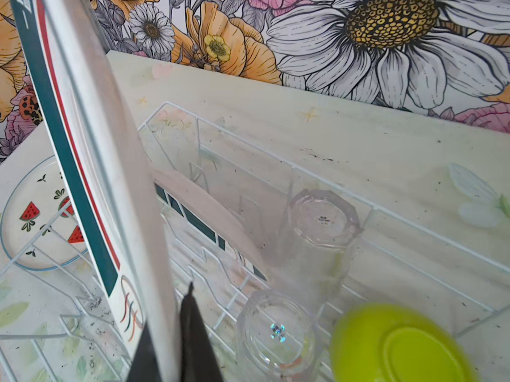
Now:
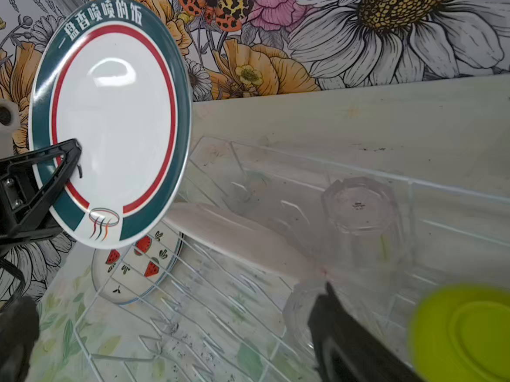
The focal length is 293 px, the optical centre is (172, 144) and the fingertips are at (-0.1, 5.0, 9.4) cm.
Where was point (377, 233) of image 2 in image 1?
[337, 251]
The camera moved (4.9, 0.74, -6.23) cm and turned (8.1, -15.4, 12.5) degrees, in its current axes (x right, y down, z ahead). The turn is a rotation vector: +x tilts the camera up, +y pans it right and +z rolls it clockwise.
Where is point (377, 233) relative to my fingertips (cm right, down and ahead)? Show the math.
In image 1: (337, 251)
Lens distortion: small
Corrected for the turn = (337, 251) rotated by (-8.1, 15.4, -12.5) degrees = (513, 273)
Shift in x = 513 - 377 = 136 px
Pixels from centre = 513 - 172 = 341 px
Depth = (focal length · move right - pixels from centre · move ahead) / shift = (293 · 4.9 - 341 · (-6.23)) / 136 = (1435.7 - (-2124.43)) / 136 = 3560.13 / 136 = 26.2 cm
Right of the camera ≈ 18.4 cm
Down from the camera ≈ 7.4 cm
From the fingertips = (right, down, depth) - fingertips = (18.4, 7.4, 26.2) - (-0.1, 5.0, 9.4) = (18.5, 2.4, 16.8) cm
If I closed now, would that point be between the fingertips? no
